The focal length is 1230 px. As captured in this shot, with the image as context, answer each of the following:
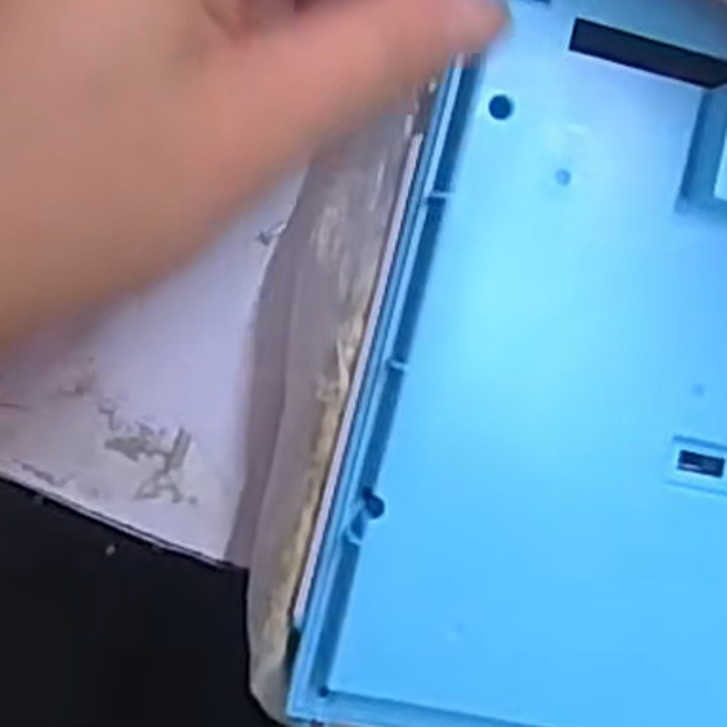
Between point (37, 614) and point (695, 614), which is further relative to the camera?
point (37, 614)

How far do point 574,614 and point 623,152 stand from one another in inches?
3.63

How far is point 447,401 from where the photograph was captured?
24.5 centimetres

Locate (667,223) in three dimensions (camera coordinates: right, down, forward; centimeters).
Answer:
(6.1, -2.8, 24.3)

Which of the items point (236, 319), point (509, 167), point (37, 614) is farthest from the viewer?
point (37, 614)

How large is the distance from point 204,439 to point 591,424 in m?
0.098

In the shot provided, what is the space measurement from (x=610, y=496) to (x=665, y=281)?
44 mm

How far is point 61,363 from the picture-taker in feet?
0.973

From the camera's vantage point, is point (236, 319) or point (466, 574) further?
point (236, 319)

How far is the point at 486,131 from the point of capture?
0.240 meters

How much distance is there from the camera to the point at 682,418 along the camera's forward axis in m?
0.247

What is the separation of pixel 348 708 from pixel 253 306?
93 mm

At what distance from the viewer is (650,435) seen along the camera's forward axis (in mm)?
247

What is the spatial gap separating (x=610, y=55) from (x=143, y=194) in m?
0.103

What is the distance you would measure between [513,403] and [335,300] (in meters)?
0.044

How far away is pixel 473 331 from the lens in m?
0.244

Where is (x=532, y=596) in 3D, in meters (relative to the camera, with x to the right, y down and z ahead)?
(0.034, 0.045, 0.249)

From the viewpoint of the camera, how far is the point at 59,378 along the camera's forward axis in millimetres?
297

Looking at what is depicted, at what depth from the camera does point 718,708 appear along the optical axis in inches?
10.08

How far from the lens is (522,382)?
246 millimetres

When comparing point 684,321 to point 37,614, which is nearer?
point 684,321

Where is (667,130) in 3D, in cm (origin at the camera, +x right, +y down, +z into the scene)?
(6.1, -4.7, 24.1)

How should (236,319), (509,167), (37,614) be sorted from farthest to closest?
(37,614) > (236,319) > (509,167)
